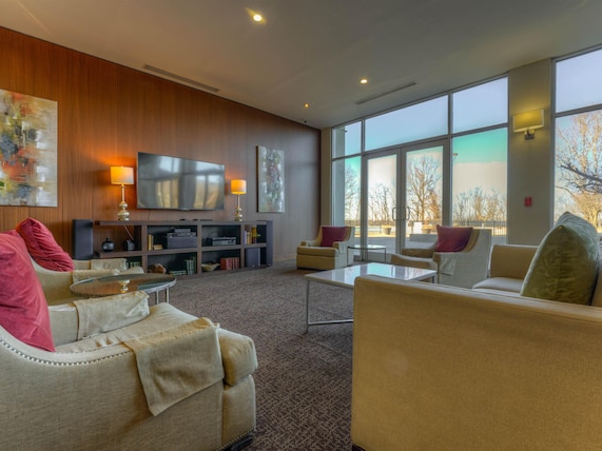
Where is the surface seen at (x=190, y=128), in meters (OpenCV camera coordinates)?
(-1.84, -1.62, 4.81)

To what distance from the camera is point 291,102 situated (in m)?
5.39

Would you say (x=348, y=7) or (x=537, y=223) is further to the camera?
(x=537, y=223)

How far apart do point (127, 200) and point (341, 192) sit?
14.2ft

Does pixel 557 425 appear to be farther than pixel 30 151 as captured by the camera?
No

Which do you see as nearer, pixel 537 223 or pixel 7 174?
pixel 7 174

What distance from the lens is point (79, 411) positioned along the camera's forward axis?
0.76 meters

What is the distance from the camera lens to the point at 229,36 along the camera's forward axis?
133 inches

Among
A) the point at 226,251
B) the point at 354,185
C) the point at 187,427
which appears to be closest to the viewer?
the point at 187,427

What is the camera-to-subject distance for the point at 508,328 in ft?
2.53

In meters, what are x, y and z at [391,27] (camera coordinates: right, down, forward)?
(1.00, -2.19, 3.24)

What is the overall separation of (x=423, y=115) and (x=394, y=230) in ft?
7.12

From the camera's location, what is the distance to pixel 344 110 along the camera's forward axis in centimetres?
572

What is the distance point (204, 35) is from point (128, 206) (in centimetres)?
250

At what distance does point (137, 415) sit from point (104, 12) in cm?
379

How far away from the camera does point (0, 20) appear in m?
3.15

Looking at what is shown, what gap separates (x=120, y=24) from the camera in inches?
125

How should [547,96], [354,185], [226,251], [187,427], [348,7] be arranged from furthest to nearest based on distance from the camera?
[354,185]
[226,251]
[547,96]
[348,7]
[187,427]

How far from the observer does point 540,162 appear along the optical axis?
3.97 metres

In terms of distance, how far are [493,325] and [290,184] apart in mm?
5703

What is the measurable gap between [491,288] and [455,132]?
11.9ft

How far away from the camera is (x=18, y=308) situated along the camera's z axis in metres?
0.78

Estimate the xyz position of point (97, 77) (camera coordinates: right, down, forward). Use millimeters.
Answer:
(-2762, -2010, 3925)
